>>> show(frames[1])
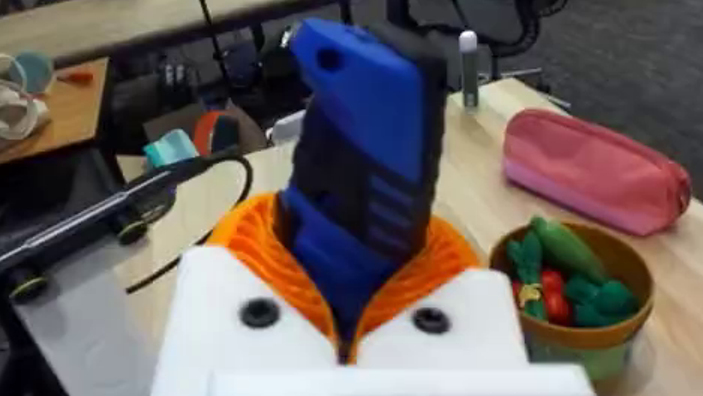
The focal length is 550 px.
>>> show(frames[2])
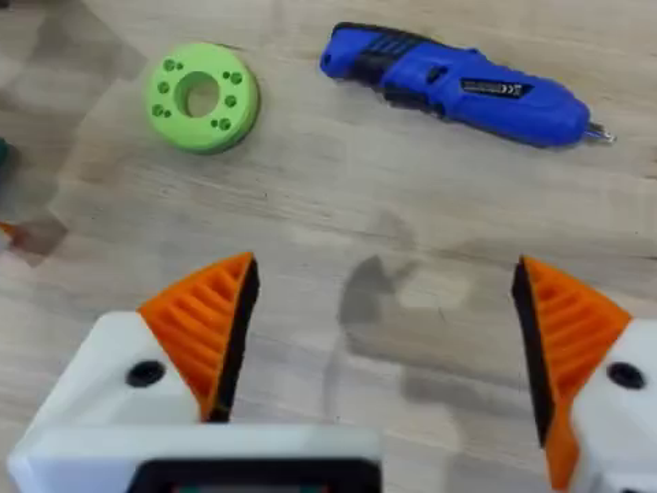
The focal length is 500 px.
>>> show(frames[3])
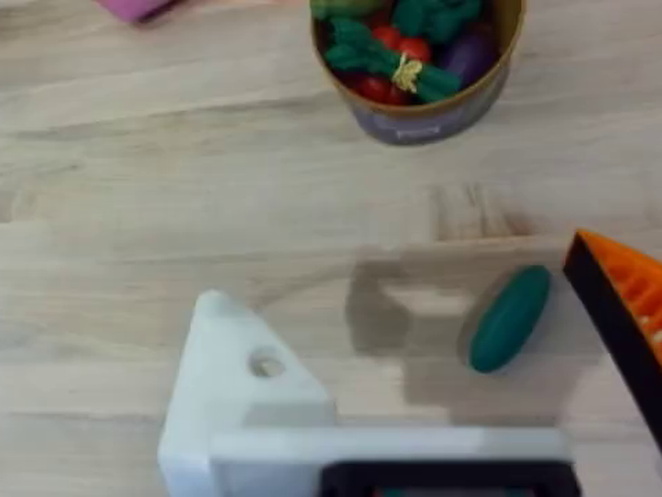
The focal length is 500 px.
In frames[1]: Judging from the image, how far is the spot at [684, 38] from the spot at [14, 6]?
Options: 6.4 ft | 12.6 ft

12.6 ft

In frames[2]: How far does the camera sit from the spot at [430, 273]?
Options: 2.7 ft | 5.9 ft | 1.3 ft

1.3 ft

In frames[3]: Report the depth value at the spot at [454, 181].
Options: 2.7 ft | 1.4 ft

1.4 ft

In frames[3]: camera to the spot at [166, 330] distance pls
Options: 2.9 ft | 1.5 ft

1.5 ft

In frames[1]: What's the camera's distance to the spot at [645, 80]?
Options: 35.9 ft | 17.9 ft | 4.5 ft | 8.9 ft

8.9 ft

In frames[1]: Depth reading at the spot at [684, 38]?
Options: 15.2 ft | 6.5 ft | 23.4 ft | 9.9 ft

9.9 ft

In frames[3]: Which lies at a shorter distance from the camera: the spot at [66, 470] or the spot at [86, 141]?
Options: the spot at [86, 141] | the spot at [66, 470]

the spot at [66, 470]

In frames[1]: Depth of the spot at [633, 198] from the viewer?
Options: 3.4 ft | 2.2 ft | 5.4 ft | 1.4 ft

2.2 ft

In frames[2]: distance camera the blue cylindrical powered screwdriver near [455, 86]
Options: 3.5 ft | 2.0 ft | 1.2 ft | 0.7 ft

1.2 ft

